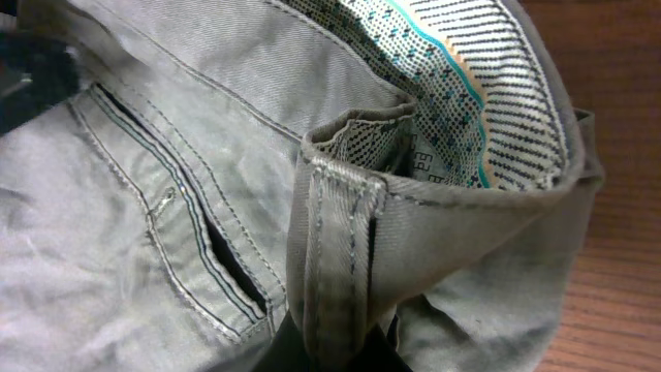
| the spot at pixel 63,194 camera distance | 19.9 cm |
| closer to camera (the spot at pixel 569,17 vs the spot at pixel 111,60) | the spot at pixel 569,17 |
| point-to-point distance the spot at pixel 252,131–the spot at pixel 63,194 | 13.7 cm |
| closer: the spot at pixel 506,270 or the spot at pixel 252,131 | the spot at pixel 506,270 |
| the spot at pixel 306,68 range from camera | 13.8 cm |
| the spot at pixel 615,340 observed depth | 12.1 cm |
